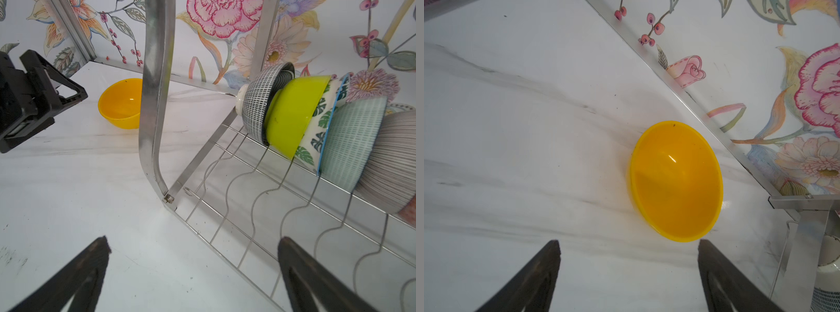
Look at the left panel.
distance from the dish rack @ (156, 107) to the surface at (4, 63)? 16.5 centimeters
Who's farther from the camera here, the orange-yellow bowl @ (120, 104) or the dish rack @ (156, 107)? The orange-yellow bowl
What distance separates the surface at (39, 224) from the camera? 26.0 centimeters
I'm trying to figure out if the surface at (14, 240) or the surface at (4, 63) is closer to the camera. Which? The surface at (4, 63)
What's the depth of the surface at (237, 78) in this frame? 42.3 centimeters
If you measured from the camera, how much farther would the surface at (307, 24) be than the surface at (197, 275)? 7.5 centimeters
Please estimate how far the orange-yellow bowl @ (120, 104) lies from the surface at (14, 240). 27.7 centimeters
Range to the surface at (229, 226)? 26.4 centimeters
